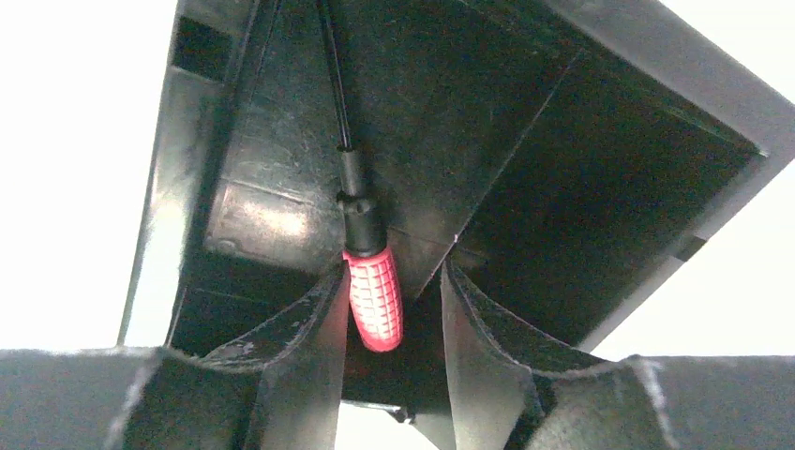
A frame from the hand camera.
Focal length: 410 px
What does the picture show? It shows a gripper's dark fingers near a thin black object with a red, textured end, lying in a black box-like container.
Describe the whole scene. A black, box-like container with grey edges fills most of the view against a bright white background. Inside it is a slim tool-like object with a thin dark shaft, a black collar and a textured red end. Two dark gripper fingers reach in from the bottom, close to the red end.
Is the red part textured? Yes, it has a grid-like raised pattern.
From the tips of the fingers, how far is it to the red handle at x=375, y=298? Reply in plain English. I estimate 25mm.
